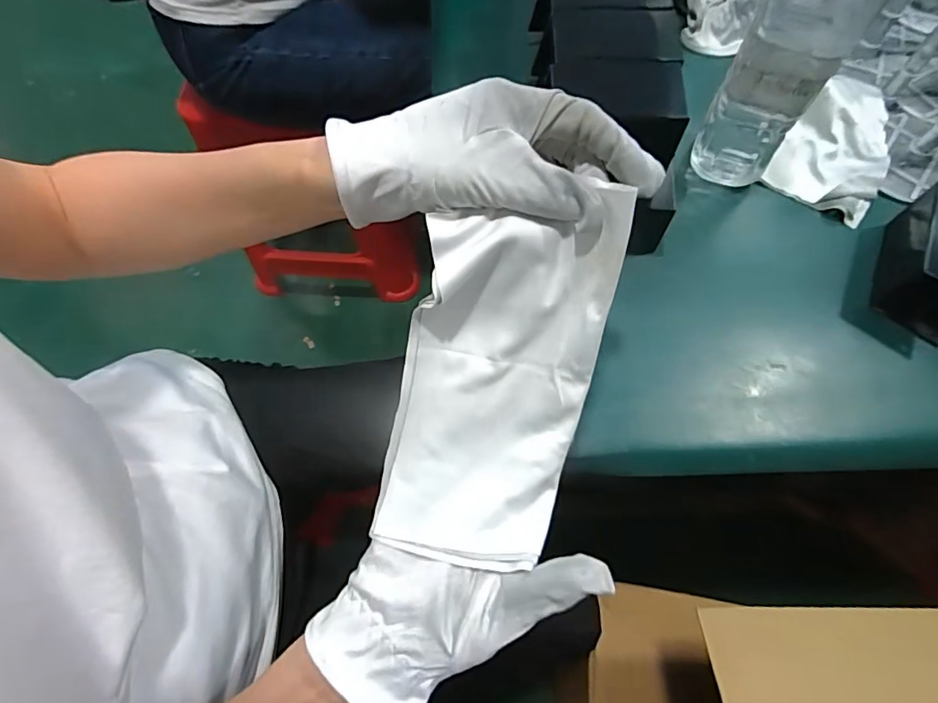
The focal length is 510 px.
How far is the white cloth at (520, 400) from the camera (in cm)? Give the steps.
Edges: (596, 181), (527, 570)
True span ≈ 22.5 cm
Span in the image = √((596 - 527)² + (570 - 181)²) = 395 px
Depth = focal length · true span / span in the image = 510 · 22.5 / 395 = 29.1 cm
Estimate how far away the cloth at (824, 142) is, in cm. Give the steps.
Edges: (877, 87), (807, 205)
True span ≈ 12.3 cm
Span in the image = √((877 - 807)² + (205 - 87)²) = 137 px
Depth = focal length · true span / span in the image = 510 · 12.3 / 137 = 45.8 cm
